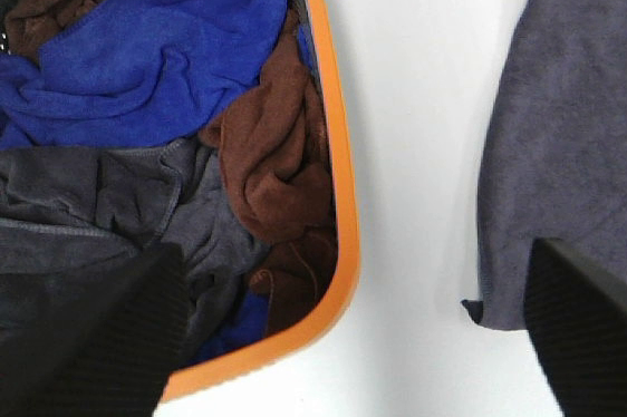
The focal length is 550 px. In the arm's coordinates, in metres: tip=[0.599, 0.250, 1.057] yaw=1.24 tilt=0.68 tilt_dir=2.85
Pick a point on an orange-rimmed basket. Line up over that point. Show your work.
Orange-rimmed basket: pixel (340, 172)
Spot straight below the gripper: (355, 300)
Error right in the image ≈ -0.008 m
Error up in the image ≈ 0.060 m
Image right, in the arm's axes = (cos(yaw), sin(yaw)) = (cos(1.24), sin(1.24)) = (0.325, 0.946)
Image up, in the arm's axes = (-sin(yaw), cos(yaw)) = (-0.946, 0.325)
Move = error right * image right + error up * image up = -0.008 * (0.325, 0.946) + 0.060 * (-0.946, 0.325) = (-0.059, 0.012) m
New position = tip + move = (0.599, 0.250) + (-0.059, 0.012) = (0.540, 0.262) m
Distance to move = sqrt((-0.059)^2 + 0.012^2) = 0.060 m
Lined up to begin with (within 0.02 m)? 0.060 >= 0.02, so no
